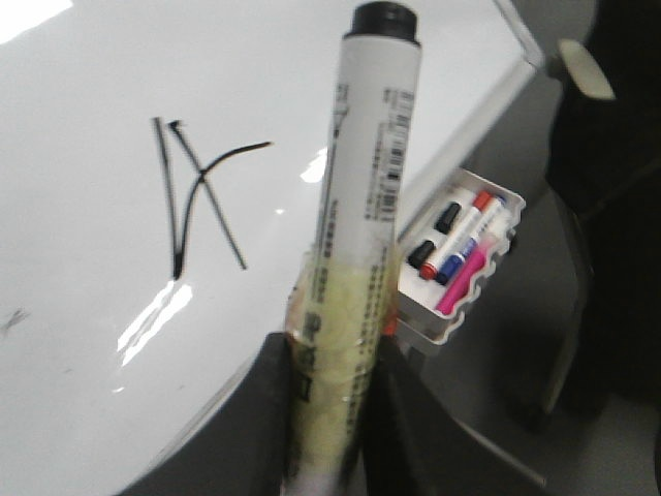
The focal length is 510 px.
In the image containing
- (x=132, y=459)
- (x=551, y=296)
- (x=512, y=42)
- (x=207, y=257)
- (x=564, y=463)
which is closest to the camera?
(x=132, y=459)

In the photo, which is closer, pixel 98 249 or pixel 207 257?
pixel 98 249

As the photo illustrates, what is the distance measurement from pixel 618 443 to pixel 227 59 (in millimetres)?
1186

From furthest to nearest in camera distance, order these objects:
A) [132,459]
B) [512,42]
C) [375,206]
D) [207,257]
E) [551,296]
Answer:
1. [551,296]
2. [512,42]
3. [207,257]
4. [132,459]
5. [375,206]

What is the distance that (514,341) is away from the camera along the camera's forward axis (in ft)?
4.116

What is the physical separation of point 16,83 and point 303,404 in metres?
0.186

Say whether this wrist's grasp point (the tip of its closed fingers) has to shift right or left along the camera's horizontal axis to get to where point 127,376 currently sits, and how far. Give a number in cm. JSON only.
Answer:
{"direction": "left", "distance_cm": 8.2}

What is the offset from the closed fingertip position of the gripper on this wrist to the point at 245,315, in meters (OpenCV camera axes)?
(-0.041, 0.009, 0.127)

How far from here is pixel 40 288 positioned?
0.196 metres

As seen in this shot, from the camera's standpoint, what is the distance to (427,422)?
0.079 meters

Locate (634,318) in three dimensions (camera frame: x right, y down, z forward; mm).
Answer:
(498, 150, 844)

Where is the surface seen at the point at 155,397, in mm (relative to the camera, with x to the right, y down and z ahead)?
(-72, 70, 211)

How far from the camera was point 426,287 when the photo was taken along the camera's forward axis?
1.666ft

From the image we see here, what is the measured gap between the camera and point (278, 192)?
0.271 m

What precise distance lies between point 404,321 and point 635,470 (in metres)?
0.876

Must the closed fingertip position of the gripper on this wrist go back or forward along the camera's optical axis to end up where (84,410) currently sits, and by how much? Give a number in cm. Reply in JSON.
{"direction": "forward", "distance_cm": 7.9}

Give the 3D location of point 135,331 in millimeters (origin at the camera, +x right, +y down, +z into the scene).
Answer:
(-81, 43, 213)

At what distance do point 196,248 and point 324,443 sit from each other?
0.155 m

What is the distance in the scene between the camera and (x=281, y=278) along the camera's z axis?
0.261 meters

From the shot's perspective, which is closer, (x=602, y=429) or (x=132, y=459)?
(x=132, y=459)

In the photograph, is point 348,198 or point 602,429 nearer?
point 348,198

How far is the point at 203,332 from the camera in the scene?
230mm

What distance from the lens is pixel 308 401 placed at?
99 millimetres

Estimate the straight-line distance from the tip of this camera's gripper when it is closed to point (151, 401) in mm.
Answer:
125

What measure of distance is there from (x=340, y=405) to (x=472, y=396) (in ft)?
3.797

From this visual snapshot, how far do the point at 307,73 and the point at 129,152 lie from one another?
121mm

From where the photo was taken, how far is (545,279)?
1.386 m
